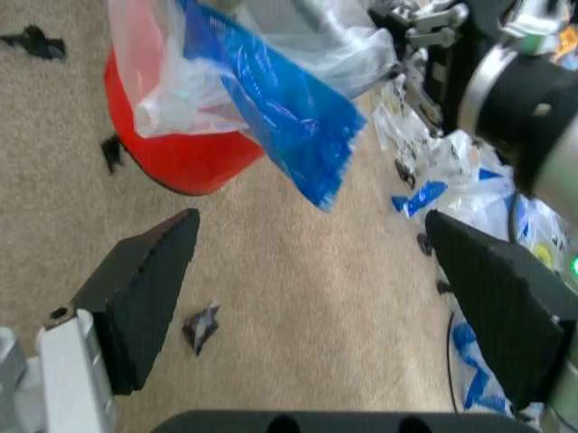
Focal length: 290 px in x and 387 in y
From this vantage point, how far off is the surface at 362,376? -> Approximately 604 mm
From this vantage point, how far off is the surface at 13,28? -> Approximately 397 mm
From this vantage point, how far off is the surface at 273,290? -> Approximately 529 mm
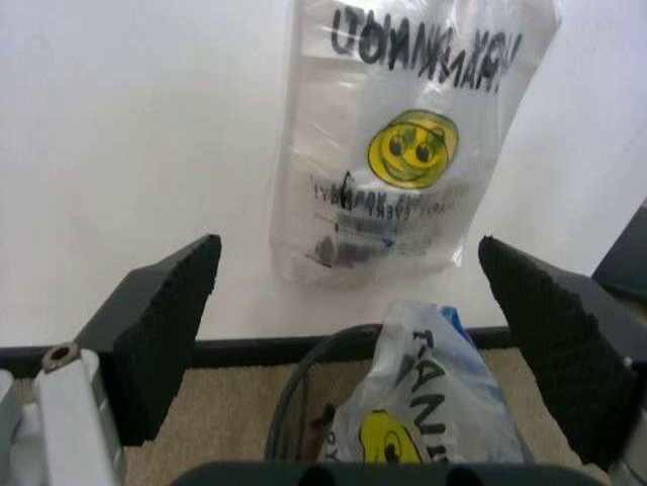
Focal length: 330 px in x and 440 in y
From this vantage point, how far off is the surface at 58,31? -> Approximately 311 mm
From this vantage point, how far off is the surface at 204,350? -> Approximately 559 mm
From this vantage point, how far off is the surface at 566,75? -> Approximately 442 mm
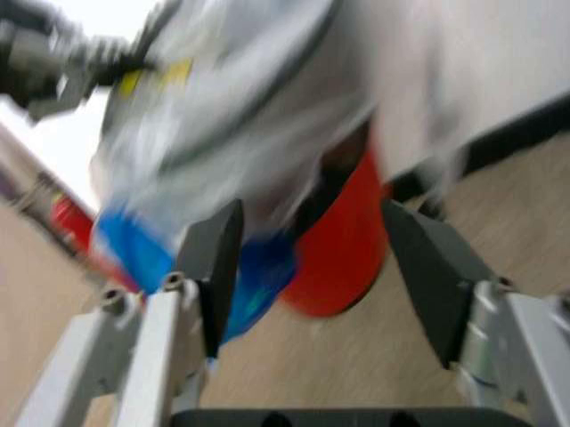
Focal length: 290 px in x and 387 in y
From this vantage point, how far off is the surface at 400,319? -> Approximately 435 mm
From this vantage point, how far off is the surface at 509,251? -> Approximately 382 mm
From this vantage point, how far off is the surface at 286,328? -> Approximately 598 mm
